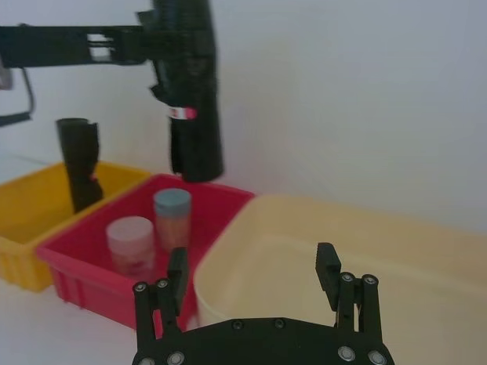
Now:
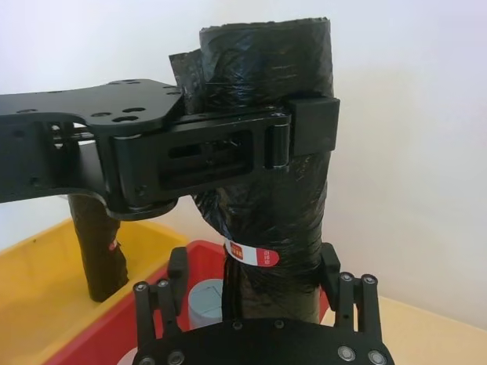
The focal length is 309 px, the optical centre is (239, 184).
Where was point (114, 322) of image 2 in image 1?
[101, 214]
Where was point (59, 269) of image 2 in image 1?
[46, 204]
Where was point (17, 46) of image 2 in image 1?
out of view
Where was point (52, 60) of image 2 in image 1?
hidden
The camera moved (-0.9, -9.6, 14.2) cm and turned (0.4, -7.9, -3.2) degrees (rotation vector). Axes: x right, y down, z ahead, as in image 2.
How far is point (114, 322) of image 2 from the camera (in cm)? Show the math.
Same point in image 1: (101, 214)
Lens distortion: small
Without the rotation = (101, 214) rotated by (-0.4, 7.9, 3.2) degrees = (148, 208)
Disparity in y = 208 − 322 = -114 px
Pixels from centre = 208 − 184 = 24 px
Depth = (focal length × move down − pixels from centre × move ahead) / disparity = (309 × (-9.6) − 24 × 14.2) / (-114) = (-2966.4 − 340.8) / (-114) = -3307.2 / (-114) = 29.0 cm
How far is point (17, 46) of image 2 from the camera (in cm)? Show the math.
Same point in image 1: out of view, so can't triangulate
Estimated depth ≈ 55.4 cm
